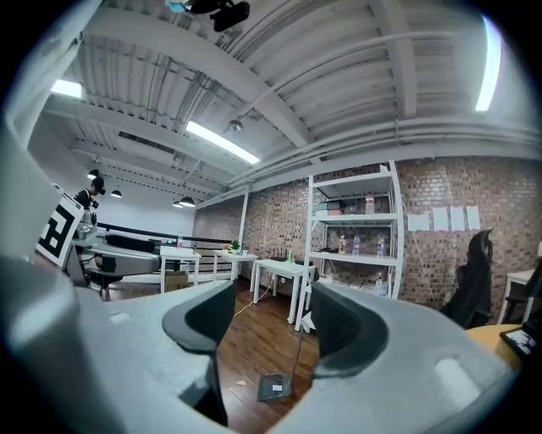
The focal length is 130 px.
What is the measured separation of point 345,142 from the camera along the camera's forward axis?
5.082 feet

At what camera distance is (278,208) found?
8.844ft

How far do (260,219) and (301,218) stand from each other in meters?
1.068

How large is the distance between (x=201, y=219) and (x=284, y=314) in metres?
5.700

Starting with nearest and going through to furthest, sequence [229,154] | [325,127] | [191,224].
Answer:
1. [325,127]
2. [229,154]
3. [191,224]

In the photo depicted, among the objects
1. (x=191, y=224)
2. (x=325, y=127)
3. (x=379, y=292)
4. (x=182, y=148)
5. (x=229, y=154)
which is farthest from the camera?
(x=191, y=224)

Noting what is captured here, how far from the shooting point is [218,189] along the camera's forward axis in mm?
4307

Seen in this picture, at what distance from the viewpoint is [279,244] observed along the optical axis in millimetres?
2480

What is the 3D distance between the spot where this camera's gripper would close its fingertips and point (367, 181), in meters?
1.566

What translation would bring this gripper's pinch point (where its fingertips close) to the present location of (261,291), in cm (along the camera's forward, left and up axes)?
(225.1, 22.6, -143.0)

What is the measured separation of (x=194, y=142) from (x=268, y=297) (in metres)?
3.407

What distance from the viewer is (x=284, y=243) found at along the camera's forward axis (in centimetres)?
241.2

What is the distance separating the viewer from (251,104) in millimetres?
1127

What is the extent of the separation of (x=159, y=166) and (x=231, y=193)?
241.7 cm

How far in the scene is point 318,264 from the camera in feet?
6.244

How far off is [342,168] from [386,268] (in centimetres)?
165.1

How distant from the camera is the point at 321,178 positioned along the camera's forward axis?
2.166 metres

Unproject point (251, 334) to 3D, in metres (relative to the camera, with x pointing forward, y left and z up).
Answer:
(1.130, 0.246, -1.319)

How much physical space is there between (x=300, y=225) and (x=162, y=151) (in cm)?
323.6

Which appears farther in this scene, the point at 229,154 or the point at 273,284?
the point at 229,154

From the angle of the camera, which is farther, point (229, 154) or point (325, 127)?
point (229, 154)

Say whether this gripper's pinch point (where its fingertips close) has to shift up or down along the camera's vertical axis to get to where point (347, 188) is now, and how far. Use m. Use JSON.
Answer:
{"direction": "up", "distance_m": 0.425}

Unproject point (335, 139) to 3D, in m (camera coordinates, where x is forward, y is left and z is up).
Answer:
(1.509, -0.878, 1.093)

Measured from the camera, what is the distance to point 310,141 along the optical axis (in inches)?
73.88

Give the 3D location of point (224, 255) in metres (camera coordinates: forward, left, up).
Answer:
(2.168, 0.866, -0.684)

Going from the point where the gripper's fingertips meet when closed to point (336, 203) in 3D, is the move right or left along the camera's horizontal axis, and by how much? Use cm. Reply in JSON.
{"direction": "right", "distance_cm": 72.0}
